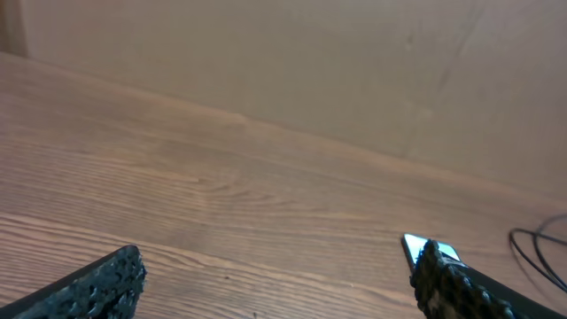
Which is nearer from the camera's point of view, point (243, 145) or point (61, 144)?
point (61, 144)

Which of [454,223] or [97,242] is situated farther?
[454,223]

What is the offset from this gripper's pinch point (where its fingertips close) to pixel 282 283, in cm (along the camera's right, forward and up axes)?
(-0.1, 19.6, -9.1)

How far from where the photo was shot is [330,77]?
1.918 feet

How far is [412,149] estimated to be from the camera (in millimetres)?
658

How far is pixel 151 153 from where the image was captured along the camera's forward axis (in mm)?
424

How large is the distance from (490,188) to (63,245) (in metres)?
0.748

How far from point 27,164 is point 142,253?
0.201 m

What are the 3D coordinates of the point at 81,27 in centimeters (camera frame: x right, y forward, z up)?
(-39.8, 55.6, 26.0)

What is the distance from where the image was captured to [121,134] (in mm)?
447

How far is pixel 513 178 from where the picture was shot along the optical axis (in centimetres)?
68.9

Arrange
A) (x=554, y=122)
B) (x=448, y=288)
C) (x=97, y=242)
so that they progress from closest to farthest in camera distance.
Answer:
(x=448, y=288) → (x=97, y=242) → (x=554, y=122)

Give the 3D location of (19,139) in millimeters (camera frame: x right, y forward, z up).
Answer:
(-352, 377, 27)

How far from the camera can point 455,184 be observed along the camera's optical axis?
0.592 meters

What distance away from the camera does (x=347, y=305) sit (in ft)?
0.947

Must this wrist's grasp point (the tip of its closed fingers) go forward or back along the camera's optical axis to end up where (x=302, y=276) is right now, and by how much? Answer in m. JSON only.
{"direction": "forward", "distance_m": 0.209}

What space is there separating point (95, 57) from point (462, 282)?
27.96 inches

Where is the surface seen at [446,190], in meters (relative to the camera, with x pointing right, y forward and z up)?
(0.317, 0.558, -0.061)

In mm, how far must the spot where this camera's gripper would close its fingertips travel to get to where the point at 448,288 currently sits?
50

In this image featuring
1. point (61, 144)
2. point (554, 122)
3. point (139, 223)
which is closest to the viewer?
point (139, 223)

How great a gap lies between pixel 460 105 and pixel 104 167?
66.3cm

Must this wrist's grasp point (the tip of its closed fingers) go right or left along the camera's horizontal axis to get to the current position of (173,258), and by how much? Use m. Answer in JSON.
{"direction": "left", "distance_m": 0.109}

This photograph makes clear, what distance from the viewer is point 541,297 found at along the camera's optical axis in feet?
1.212

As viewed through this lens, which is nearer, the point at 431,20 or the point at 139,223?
the point at 139,223

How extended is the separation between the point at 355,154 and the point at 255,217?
0.309m

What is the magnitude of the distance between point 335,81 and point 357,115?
9.1 centimetres

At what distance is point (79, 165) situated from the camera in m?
0.363
